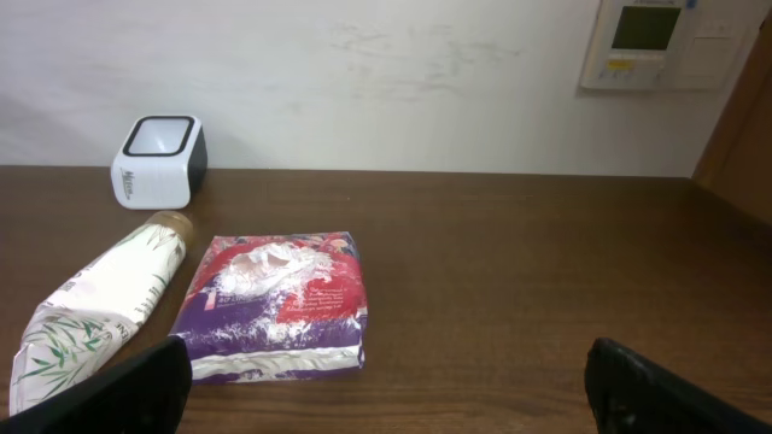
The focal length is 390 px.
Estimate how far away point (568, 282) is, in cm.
40.0
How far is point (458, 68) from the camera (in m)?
0.560
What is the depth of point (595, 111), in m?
0.602
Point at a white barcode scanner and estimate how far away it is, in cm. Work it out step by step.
Location: (159, 163)
Edges: (113, 162), (206, 162)
Size in the image = 206 - 113 = 93 px
Real size ~ 11.4 cm
Depth = focal length * real size / size in the image = 390 * 11.4 / 93 = 47.8 cm
